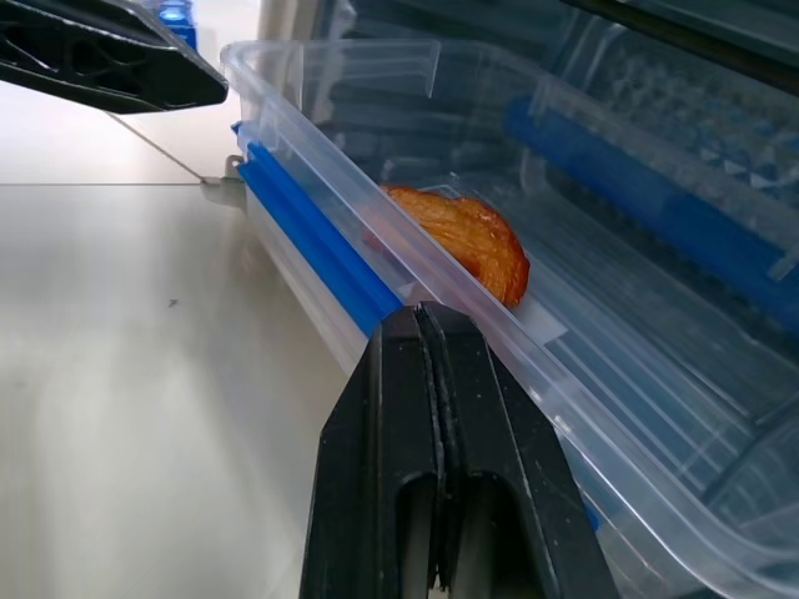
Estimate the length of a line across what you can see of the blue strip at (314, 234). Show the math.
Physical size ≈ 1.4 cm
Edge pixels: (298, 250), (330, 221)
Size in the image = √((330 − 298)² + (250 − 221)²) = 43 px
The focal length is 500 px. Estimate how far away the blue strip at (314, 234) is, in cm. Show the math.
Depth = focal length × physical size / size in the image = 500 × 1.4 / 43 = 16.3 cm
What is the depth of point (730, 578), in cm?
8.4
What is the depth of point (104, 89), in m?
0.12
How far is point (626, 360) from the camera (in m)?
0.23
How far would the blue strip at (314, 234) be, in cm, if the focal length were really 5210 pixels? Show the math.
Depth = focal length × physical size / size in the image = 5210 × 1.4 / 43 = 169.6 cm
